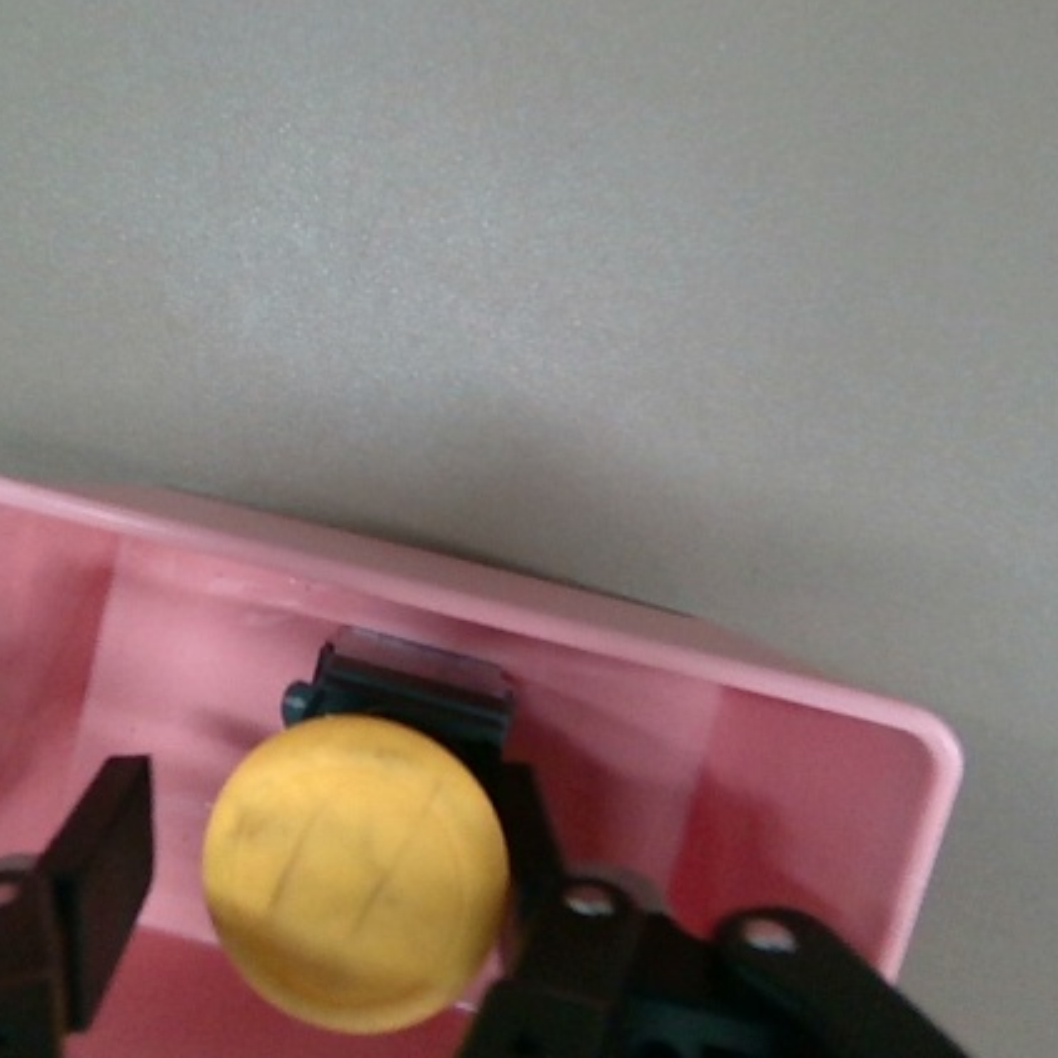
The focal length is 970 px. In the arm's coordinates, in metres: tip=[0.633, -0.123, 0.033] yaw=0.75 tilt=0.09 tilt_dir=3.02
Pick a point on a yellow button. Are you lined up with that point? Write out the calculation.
Yellow button: pixel (353, 871)
Spot straight below the gripper: (325, 813)
Error right in the picture ≈ 0.008 m
Error up in the picture ≈ 0.012 m, ignoring height (the point only appears below the landing spot because of the viewpoint)
Picture right, in the arm's axes = (cos(yaw), sin(yaw)) = (cos(0.75), sin(0.75)) = (0.732, 0.682)
Picture up, in the arm's axes = (-sin(yaw), cos(yaw)) = (-0.682, 0.732)
Move = error right × picture right + error up × picture up = 0.008 × (0.732, 0.682) + 0.012 × (-0.682, 0.732) = (-0.002, 0.014) m
Goal = tip + move = (0.633, -0.123) + (-0.002, 0.014) = (0.631, -0.109) m
Distance to move = √((-0.002)² + 0.014²) = 0.014 m
Lined up (within 0.02 m)? 0.014 < 0.02, so yes
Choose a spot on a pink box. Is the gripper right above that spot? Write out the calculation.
Pink box: pixel (11, 609)
Spot straight below the gripper: (325, 813)
Error right in the picture ≈ -0.051 m
Error up in the picture ≈ 0.036 m
Picture right, in the arm's axes = (cos(yaw), sin(yaw)) = (cos(0.75), sin(0.75)) = (0.732, 0.682)
Picture up, in the arm's axes = (-sin(yaw), cos(yaw)) = (-0.682, 0.732)
Move = error right × picture right + error up × picture up = -0.051 × (0.732, 0.682) + 0.036 × (-0.682, 0.732) = (-0.062, -0.008) m
Goal = tip + move = (0.633, -0.123) + (-0.062, -0.008) = (0.571, -0.131) m
Distance to move = √((-0.062)² + (-0.008)²) = 0.063 m
Lined up (within 0.02 m)? 0.063 ≥ 0.02, so no
